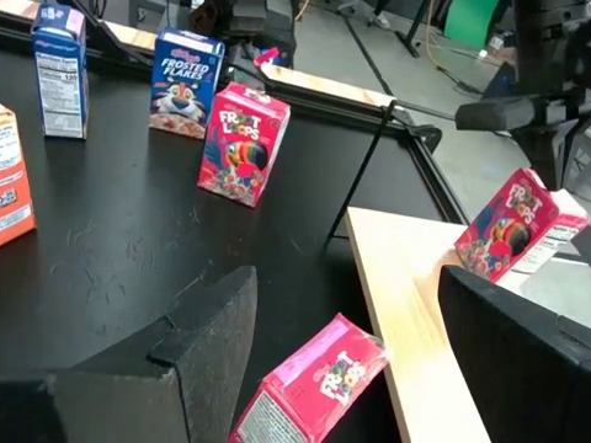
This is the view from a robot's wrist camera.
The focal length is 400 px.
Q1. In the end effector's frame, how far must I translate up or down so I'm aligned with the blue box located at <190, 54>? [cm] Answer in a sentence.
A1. In the gripper's frame, the vertical correction needed to align with the blue box located at <190, 54> is 7.2 cm up.

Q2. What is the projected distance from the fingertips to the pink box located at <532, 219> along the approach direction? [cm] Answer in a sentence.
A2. To be level with the pink box located at <532, 219>, the gripper must still advance 26.4 cm.

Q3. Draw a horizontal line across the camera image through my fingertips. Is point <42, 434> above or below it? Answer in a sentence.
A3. Point <42, 434> appears below the fingertips in the camera image.

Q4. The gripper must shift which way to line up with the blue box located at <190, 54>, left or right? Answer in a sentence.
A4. To line up with the blue box located at <190, 54>, the gripper must shift left.

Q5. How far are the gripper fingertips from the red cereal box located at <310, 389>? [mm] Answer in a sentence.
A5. From the end effector fingertips to the red cereal box located at <310, 389> it is 120 mm.

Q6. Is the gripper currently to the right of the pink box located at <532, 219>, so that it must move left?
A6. No.

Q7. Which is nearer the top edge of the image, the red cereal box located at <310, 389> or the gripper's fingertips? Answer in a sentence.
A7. The gripper's fingertips are closer to the top edge than the red cereal box located at <310, 389>.

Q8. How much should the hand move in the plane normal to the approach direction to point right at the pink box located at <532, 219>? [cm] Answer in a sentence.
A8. The sideways and vertical offset from the gripper's axis to the pink box located at <532, 219> is 19.2 cm right and 7.9 cm down.

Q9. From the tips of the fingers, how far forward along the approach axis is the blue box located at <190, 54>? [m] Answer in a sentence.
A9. The gripper's remaining advance to be level with the blue box located at <190, 54> is 0.409 m.

